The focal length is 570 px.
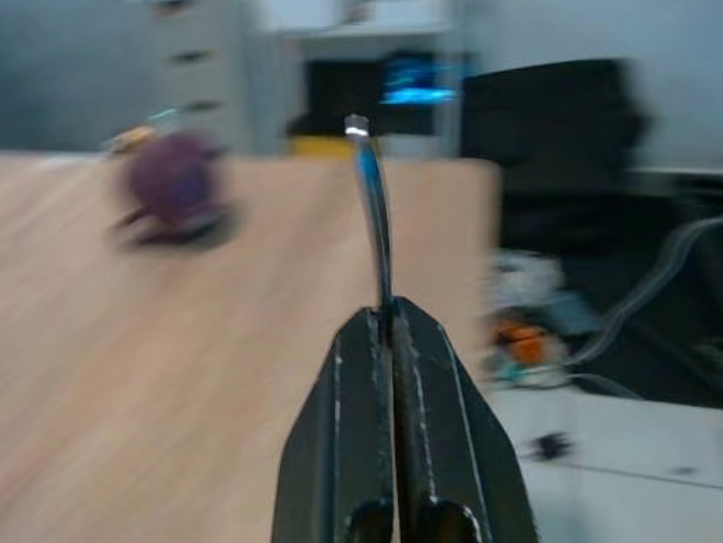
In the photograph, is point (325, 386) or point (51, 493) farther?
point (51, 493)

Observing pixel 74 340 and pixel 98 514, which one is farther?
pixel 74 340

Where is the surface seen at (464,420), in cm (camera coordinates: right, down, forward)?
(1.4, 2.0, 7.6)

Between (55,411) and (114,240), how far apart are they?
22.1cm

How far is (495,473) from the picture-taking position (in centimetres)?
7.0

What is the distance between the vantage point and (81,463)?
345 millimetres

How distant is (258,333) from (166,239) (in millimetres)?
183

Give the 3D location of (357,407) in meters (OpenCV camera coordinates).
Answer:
(-0.001, 0.018, 0.075)

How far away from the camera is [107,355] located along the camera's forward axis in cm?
42.2

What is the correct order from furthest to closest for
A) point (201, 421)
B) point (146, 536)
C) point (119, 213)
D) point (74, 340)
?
point (119, 213) → point (74, 340) → point (201, 421) → point (146, 536)

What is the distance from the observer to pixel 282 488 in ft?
0.231

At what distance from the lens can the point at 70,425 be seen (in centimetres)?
37.0

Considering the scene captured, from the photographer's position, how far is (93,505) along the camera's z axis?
12.62 inches

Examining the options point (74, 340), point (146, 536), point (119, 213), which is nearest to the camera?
point (146, 536)

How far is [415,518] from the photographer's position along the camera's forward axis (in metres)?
0.067

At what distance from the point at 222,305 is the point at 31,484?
18.0 cm

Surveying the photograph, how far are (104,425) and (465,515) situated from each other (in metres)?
0.359

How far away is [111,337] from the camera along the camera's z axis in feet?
1.443

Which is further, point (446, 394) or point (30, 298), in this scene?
point (30, 298)

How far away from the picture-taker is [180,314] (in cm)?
45.4

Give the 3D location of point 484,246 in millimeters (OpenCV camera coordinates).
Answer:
(102, -21, 479)

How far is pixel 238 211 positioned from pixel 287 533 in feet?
1.752
